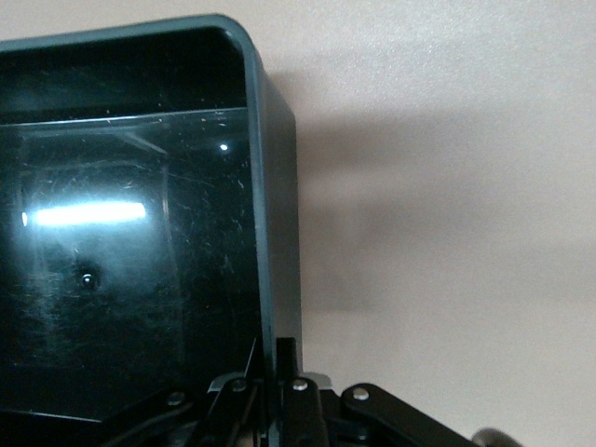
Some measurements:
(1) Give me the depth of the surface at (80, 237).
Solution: approx. 26.2 centimeters
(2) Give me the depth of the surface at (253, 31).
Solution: approx. 20.2 centimeters
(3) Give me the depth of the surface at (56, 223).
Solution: approx. 26.2 centimeters
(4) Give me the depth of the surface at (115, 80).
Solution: approx. 15.1 centimeters
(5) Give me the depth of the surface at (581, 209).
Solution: approx. 19.9 centimeters
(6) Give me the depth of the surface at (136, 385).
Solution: approx. 28.5 centimeters
